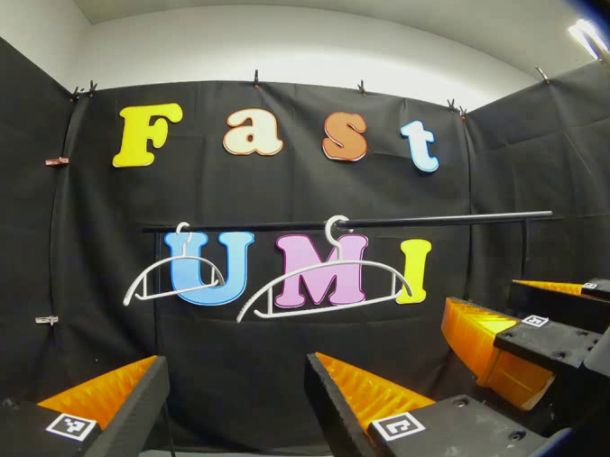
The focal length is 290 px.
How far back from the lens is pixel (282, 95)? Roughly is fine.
Somewhere near 41 in.
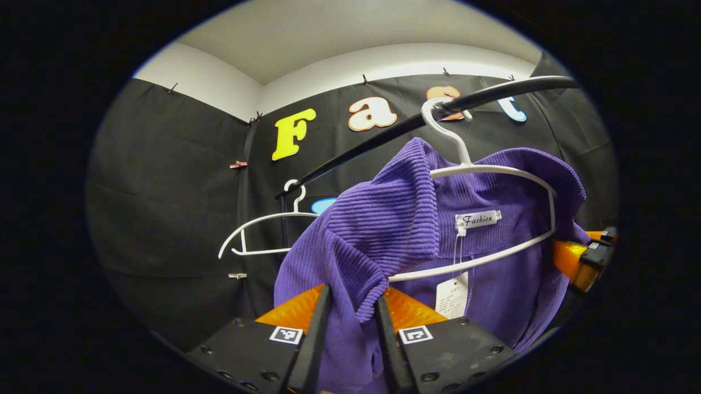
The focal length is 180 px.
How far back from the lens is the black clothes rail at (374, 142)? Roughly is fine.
Somewhere near 8 in.
